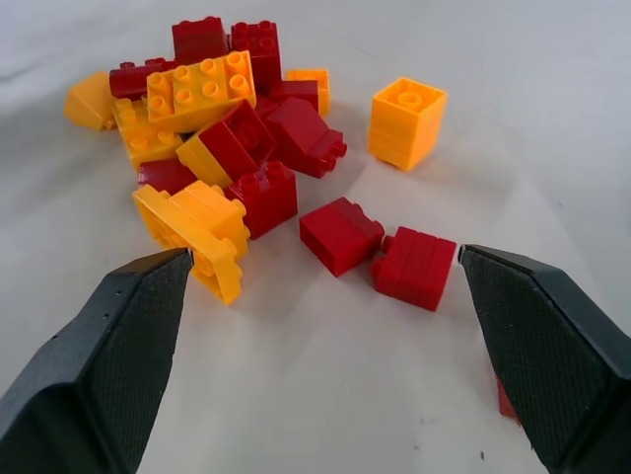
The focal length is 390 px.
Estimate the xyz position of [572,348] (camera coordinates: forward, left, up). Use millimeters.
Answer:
(63, -43, -18)

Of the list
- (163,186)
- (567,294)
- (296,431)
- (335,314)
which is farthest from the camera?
(163,186)

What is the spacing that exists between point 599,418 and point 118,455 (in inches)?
2.99

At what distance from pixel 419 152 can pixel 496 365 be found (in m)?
0.158

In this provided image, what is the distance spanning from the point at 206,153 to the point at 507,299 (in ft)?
0.527

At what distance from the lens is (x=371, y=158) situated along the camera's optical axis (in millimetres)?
237

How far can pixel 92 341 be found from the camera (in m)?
0.061

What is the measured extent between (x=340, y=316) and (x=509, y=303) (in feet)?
0.309

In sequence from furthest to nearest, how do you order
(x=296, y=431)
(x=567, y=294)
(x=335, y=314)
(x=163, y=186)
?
1. (x=163, y=186)
2. (x=335, y=314)
3. (x=296, y=431)
4. (x=567, y=294)

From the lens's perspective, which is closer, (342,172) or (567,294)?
(567,294)

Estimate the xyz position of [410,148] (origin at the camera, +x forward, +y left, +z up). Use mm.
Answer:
(213, -55, 48)

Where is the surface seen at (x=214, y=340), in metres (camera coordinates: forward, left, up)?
(0.162, 0.040, -0.043)

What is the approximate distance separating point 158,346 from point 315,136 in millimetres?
167

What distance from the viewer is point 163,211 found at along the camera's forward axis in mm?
170

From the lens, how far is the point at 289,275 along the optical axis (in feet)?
0.601

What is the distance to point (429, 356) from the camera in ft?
0.502

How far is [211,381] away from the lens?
0.150 m

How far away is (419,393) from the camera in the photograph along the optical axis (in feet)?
0.470

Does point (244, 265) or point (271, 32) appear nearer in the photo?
point (244, 265)

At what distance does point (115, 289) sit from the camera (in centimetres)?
7.2

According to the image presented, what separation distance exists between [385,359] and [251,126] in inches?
5.30

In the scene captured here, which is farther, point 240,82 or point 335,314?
point 240,82

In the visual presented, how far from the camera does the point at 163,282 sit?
8.2 centimetres
